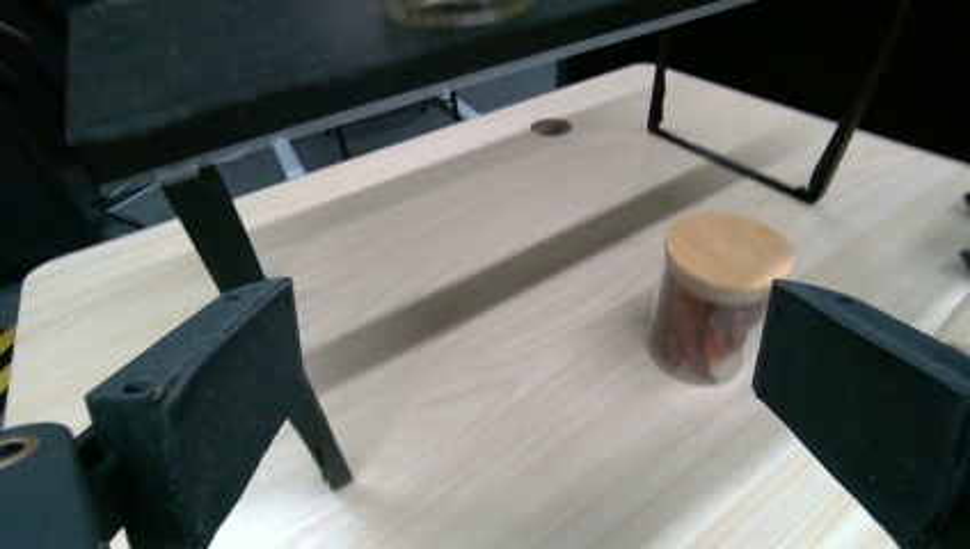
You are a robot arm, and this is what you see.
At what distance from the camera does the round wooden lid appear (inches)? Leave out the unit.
10.8
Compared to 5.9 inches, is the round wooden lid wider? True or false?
false
